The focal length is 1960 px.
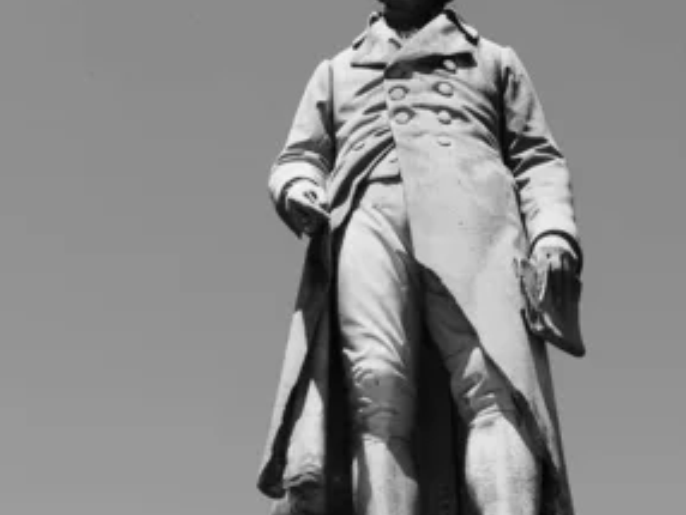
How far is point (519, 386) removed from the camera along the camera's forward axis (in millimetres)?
8917

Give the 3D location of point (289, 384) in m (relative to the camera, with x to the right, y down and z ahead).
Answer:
(-0.25, 0.60, 9.23)

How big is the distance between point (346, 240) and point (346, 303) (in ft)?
1.24

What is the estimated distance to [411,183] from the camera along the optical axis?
955 centimetres

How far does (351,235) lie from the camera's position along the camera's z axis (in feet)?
31.2

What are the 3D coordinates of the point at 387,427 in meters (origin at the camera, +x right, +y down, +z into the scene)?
(0.20, 0.78, 8.93)

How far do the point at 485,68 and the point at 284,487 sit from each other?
258 cm

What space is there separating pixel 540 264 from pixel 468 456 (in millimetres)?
1057

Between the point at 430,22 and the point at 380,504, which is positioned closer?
the point at 380,504

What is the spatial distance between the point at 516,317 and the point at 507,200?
2.46 feet

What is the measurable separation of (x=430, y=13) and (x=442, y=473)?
8.73 ft

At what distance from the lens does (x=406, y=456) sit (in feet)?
29.3

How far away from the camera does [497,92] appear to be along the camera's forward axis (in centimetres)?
1025

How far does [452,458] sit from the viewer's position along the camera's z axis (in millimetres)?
9318

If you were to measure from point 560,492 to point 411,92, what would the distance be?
2285 millimetres

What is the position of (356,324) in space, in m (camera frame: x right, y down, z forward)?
(0.06, 0.32, 9.22)

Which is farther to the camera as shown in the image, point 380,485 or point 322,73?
point 322,73

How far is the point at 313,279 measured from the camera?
9566 mm

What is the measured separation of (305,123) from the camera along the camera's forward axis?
10138 millimetres

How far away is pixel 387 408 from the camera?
353 inches
